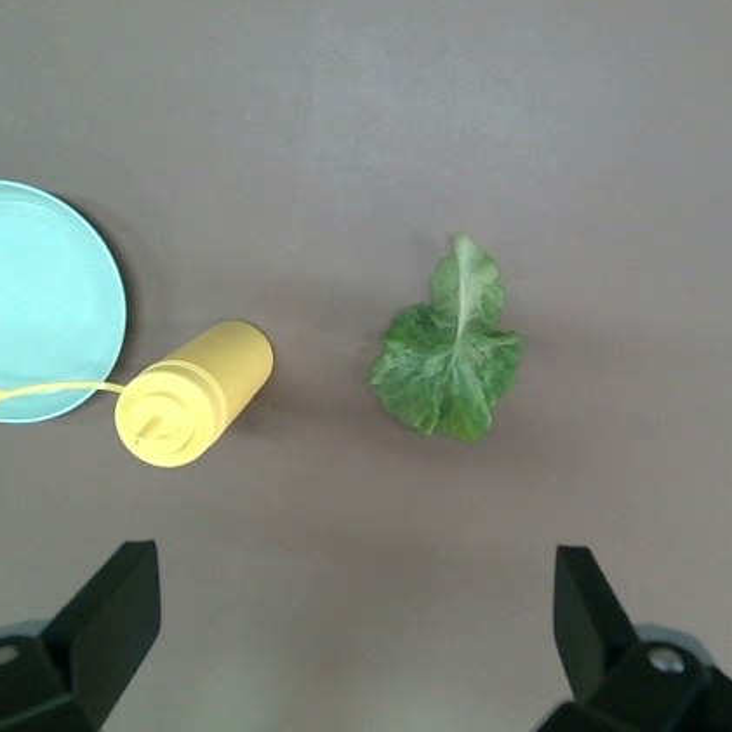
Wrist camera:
<question>my fingertips and the leaf, less than 0.3 meters apart?</question>
<answer>nope</answer>
